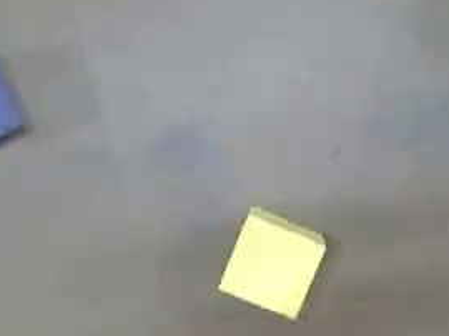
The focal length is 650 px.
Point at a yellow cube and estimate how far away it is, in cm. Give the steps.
Position in the image: (275, 260)
Opposite edges: (256, 304), (290, 222)
Apparent size = √((290 - 256)² + (304 - 222)²) = 89 px
Actual size ≈ 6.5 cm
Depth = focal length × actual size / apparent size = 650 × 6.5 / 89 = 47.5 cm
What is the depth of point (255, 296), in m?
0.48
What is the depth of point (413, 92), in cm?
51.3
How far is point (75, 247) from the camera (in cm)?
52.5
